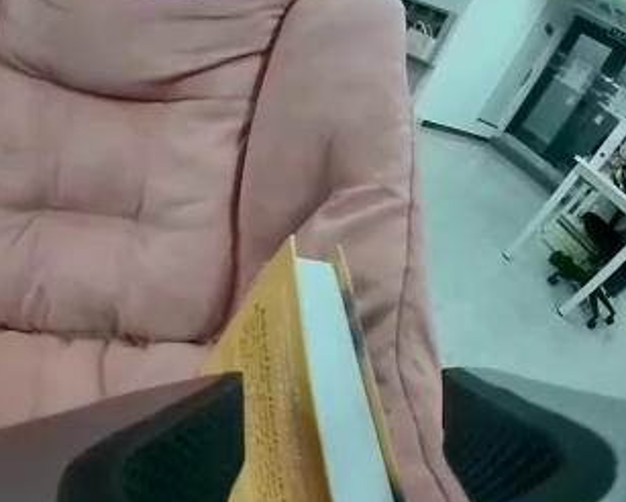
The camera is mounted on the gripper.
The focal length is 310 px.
Q: How far does the spot at pixel [474, 98] lie from the point of view of this shot?
a: 600.2 cm
b: 336.7 cm
A: b
Q: Check which of the spot at pixel [527, 282] and the spot at pixel [400, 74] is farther from the camera.
a: the spot at pixel [400, 74]
b: the spot at pixel [527, 282]
A: b
Q: Estimate depth: the spot at pixel [386, 241].
a: 16.1 cm
b: 25.1 cm
A: b
